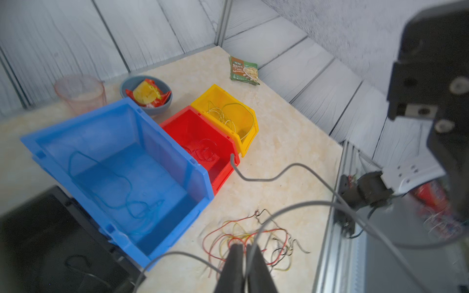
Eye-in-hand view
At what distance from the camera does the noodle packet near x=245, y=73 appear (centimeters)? That's 67.9 centimeters.
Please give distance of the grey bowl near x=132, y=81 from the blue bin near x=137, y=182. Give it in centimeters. Straight line: 25.1 centimeters.
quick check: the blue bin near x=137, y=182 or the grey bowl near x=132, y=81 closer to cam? I'd say the blue bin.
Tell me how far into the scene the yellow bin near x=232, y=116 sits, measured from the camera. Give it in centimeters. I'd say 50.3 centimeters.
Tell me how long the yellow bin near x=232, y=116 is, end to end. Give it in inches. Roughly 7.1 inches.
